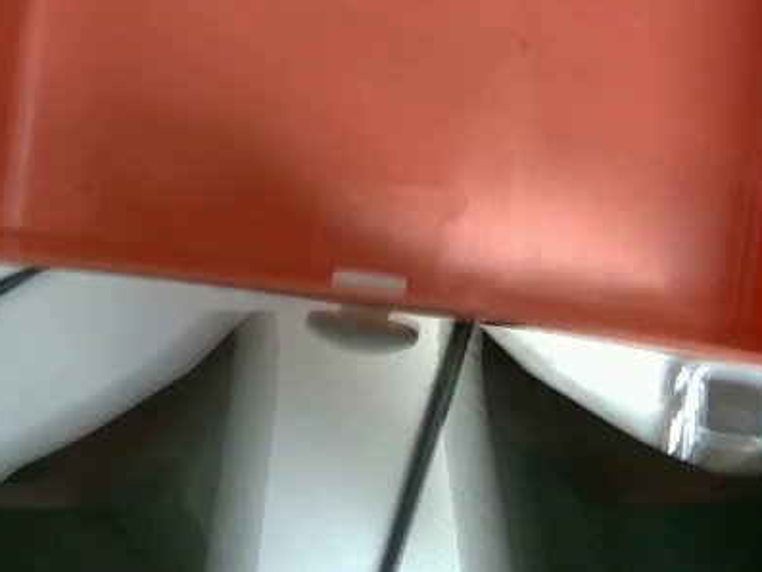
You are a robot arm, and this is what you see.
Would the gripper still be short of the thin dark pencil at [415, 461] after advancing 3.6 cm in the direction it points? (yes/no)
No
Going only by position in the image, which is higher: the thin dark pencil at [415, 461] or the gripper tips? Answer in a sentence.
In the image, the gripper tips appear higher than the thin dark pencil at [415, 461].
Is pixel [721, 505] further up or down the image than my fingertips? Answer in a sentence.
In the image, pixel [721, 505] appears further down.
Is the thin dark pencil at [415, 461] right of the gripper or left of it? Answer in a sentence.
In this image, the thin dark pencil at [415, 461] sits on the gripper's right.
